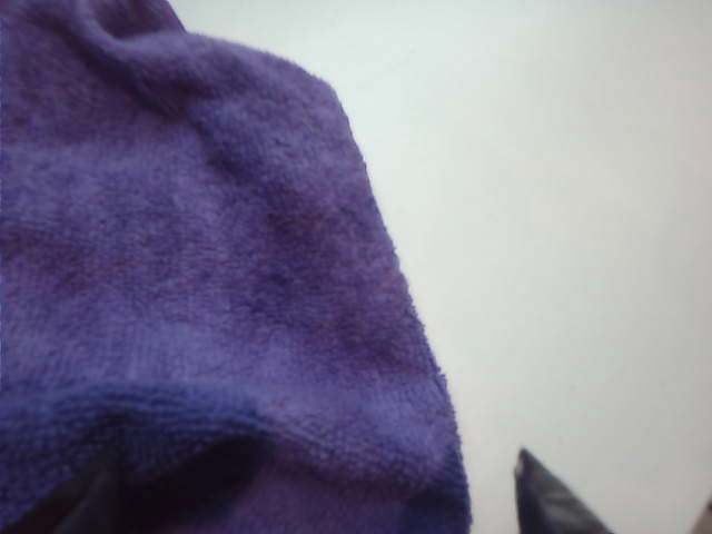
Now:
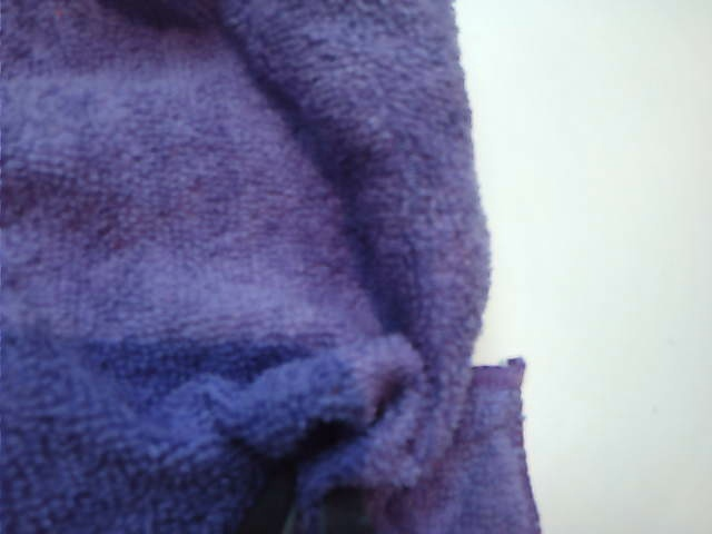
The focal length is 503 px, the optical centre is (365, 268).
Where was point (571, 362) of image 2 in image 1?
[496, 409]
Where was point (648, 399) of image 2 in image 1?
[552, 439]
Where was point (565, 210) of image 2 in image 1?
[494, 292]
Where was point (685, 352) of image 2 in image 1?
[581, 402]
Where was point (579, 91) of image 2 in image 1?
[505, 199]
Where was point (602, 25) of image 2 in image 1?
[524, 147]
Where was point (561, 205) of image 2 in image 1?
[490, 287]
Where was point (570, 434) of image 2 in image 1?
[494, 465]
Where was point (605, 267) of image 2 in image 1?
[522, 336]
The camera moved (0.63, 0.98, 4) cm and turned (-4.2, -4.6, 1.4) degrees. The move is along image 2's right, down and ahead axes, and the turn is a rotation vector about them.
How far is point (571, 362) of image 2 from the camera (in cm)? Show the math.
Match in image 1: (496, 409)
Lens distortion: small
With the camera's turn undone = (496, 409) rotated by (4.2, 4.6, -1.4) degrees = (540, 369)
Parallax in x = 540 - 571 = -31 px
Pixels from centre = 540 - 365 = 175 px
Depth = (focal length × move right - pixels from centre × move ahead) / parallax = (503 × 0.63 - 175 × 4) / (-31) = (316.89 - 700) / (-31) = -383.11 / (-31) = 12.4 cm
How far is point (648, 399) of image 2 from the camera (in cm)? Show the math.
Match in image 1: (552, 439)
Lens distortion: small
With the camera's turn undone = (552, 439) rotated by (4.2, 4.6, -1.4) degrees = (599, 399)
Parallax in x = 599 - 648 = -49 px
Pixels from centre = 599 - 365 = 234 px
Depth = (focal length × move right - pixels from centre × move ahead) / parallax = (503 × 0.63 - 234 × 4) / (-49) = (316.89 - 936) / (-49) = -619.11 / (-49) = 12.6 cm
